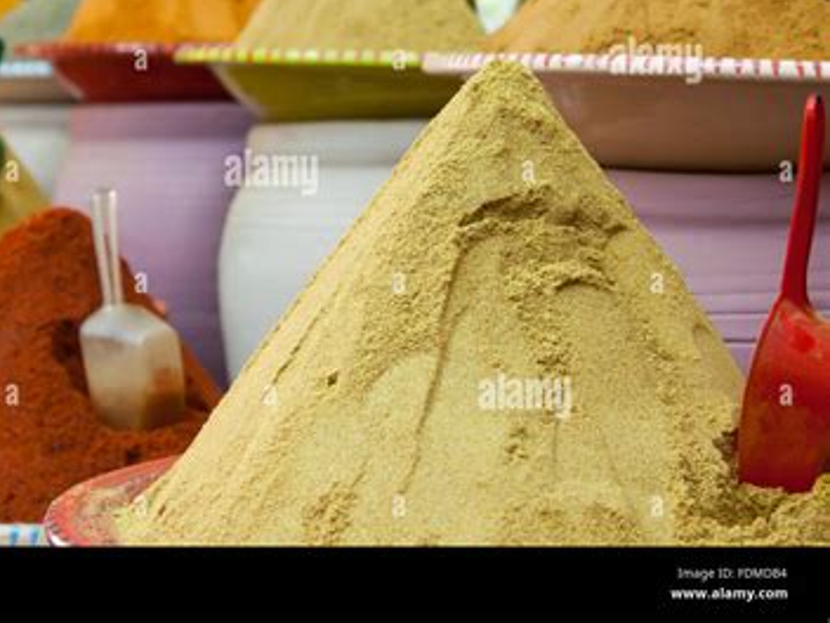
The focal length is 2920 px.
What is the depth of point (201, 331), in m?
3.066
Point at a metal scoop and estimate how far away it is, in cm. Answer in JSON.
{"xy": [128, 343], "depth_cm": 242.5}
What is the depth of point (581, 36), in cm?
228.9
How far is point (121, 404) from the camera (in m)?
2.428
